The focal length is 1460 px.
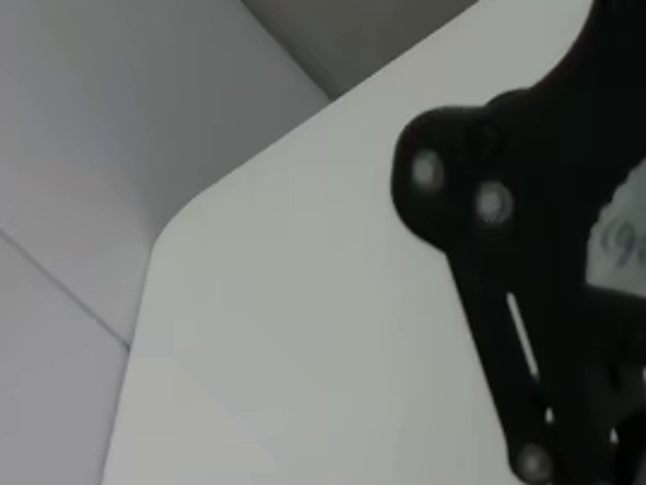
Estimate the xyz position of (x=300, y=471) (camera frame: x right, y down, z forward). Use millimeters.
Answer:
(-7, 69, 439)

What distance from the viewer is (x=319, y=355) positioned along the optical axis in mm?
476

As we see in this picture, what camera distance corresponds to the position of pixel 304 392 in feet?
1.532

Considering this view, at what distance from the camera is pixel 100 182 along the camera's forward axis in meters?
0.629

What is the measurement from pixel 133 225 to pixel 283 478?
22.2cm

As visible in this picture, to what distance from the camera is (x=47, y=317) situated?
56.0 cm

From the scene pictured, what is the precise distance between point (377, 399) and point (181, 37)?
0.362 m

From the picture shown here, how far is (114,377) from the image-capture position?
58.5 centimetres

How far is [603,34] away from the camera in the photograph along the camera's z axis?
4.10 inches

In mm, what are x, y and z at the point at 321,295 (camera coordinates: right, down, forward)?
(0, 18, 503)

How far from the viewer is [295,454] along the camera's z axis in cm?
44.7

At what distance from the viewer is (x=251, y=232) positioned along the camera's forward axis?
0.579 metres

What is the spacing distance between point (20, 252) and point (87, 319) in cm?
4.2

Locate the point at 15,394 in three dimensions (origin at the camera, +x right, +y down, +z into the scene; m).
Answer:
(-0.111, 0.055, 0.525)

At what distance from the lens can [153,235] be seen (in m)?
0.654
